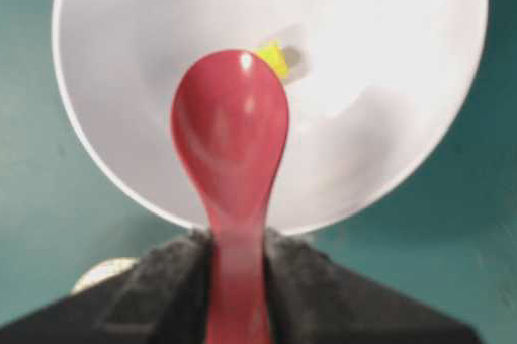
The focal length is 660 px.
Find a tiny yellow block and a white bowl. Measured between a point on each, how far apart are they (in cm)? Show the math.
Tiny yellow block: at (276, 56), depth ≈ 25.9 cm
White bowl: at (381, 40), depth ≈ 25.5 cm
Gap across the image ≈ 4.1 cm
Depth gap = 25.9 − 25.5 = 0.4 cm
Straight-line distance = √(gap across the image² + depth gap²) = √(4.1² + 0.4²) = 4.1 cm
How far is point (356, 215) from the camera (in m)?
0.279
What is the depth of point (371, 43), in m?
0.258
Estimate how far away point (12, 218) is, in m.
0.316
